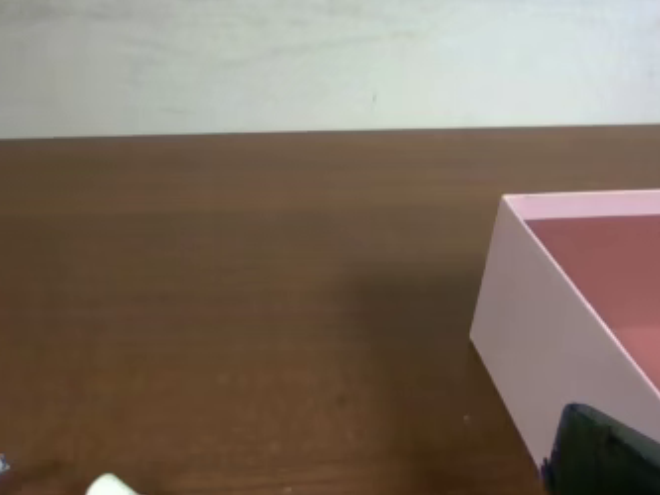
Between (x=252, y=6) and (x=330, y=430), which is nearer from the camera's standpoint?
(x=330, y=430)

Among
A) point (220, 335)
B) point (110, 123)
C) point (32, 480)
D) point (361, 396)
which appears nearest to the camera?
point (32, 480)

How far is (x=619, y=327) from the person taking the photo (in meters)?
0.395

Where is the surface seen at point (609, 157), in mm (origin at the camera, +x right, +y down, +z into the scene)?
(244, -81, 601)

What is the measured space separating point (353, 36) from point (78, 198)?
0.280 meters

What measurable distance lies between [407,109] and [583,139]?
167 millimetres

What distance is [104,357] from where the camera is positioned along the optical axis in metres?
0.347

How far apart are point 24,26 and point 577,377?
1.654 feet

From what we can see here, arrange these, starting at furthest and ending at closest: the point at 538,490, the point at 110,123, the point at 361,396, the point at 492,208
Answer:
1. the point at 110,123
2. the point at 492,208
3. the point at 361,396
4. the point at 538,490

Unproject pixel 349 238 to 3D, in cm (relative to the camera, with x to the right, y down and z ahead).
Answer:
(1.2, -0.7, 46.3)

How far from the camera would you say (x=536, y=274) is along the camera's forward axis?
29.8cm

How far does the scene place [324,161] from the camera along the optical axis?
1.862 feet

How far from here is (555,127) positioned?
0.655 metres

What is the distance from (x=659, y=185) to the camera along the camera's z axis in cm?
56.0

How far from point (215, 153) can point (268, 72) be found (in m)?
0.090

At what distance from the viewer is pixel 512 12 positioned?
1.928 ft

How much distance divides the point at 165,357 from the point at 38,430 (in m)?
0.076

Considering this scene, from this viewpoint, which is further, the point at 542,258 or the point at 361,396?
the point at 361,396

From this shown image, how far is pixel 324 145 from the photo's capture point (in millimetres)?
596

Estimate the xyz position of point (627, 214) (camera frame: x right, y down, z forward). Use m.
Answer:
(0.149, -0.017, 0.347)

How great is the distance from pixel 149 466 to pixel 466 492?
0.464ft

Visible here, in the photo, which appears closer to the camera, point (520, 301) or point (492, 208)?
point (520, 301)

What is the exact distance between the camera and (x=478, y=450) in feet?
1.039
